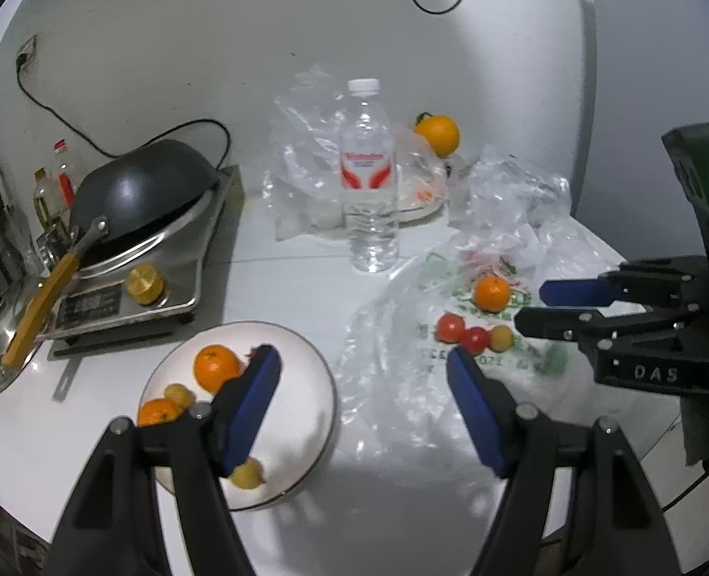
[request] Now find how far the spot at x=306, y=276 is from the spot at x=262, y=374. I need it in cm. Just the number.
[reply] 28.7
[request] Tell me how far into the scene the spot at x=257, y=212 sits, measured from the camera. I need it in cm. Just the number.
[reply] 55.3
[request] closest to cam between the spot at x=306, y=276 and the spot at x=293, y=425?
[reply] spot at x=293, y=425
[request] Estimate depth: the spot at x=193, y=186. I need it in cm. Just the number.
[reply] 39.9
[request] What's the depth to the spot at x=531, y=350 (cm)? Just the number.
[reply] 25.8
[request] distance from camera to the spot at x=262, y=374 (cm)? Just the number.
[reply] 9.9
[request] Compute the depth of the spot at x=298, y=236 in camera coordinates. I need it in cm. Just the number.
[reply] 46.2
